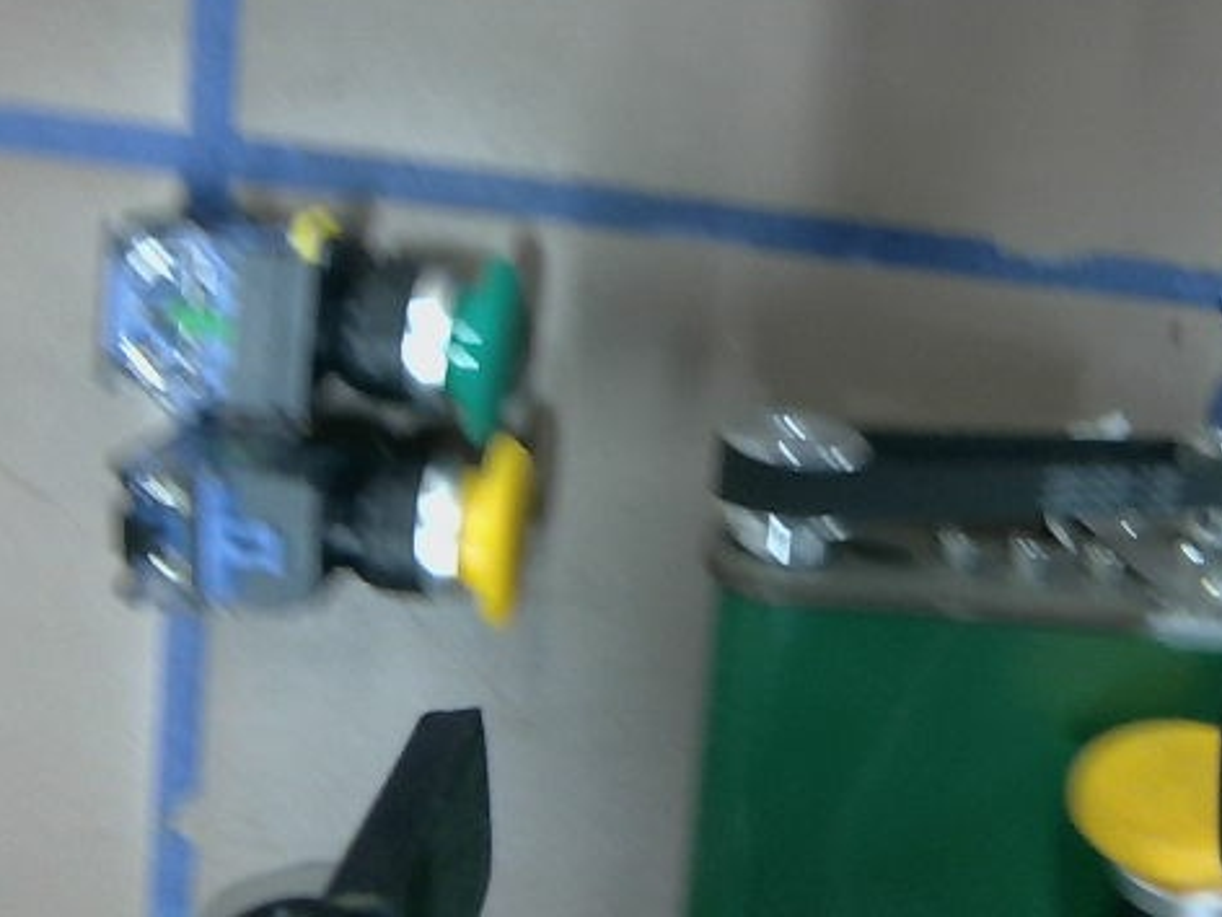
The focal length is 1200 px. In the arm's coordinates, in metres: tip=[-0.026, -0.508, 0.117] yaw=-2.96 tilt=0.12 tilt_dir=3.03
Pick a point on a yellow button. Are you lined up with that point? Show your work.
Yellow button: at (1143, 786)
Spot straight below the gripper: (787, 582)
Error right in the picture ≈ 0.064 m
Error up in the picture ≈ -0.041 m
Picture right, in the arm's axes = (cos(yaw), sin(yaw)) = (cos(-2.96), sin(-2.96)) = (-0.984, -0.181)
Picture up, in the arm's axes = (-sin(yaw), cos(yaw)) = (0.181, -0.984)
Move = error right × picture right + error up × picture up = 0.064 × (-0.984, -0.181) + (-0.041) × (0.181, -0.984) = (-0.070, 0.029) m
New position = tip + move = (-0.026, -0.508) + (-0.070, 0.029) = (-0.096, -0.479) m
Distance to move = √((-0.070)² + 0.029²) = 0.076 m
Lined up (within 0.02 m)? 0.076 ≥ 0.02, so no
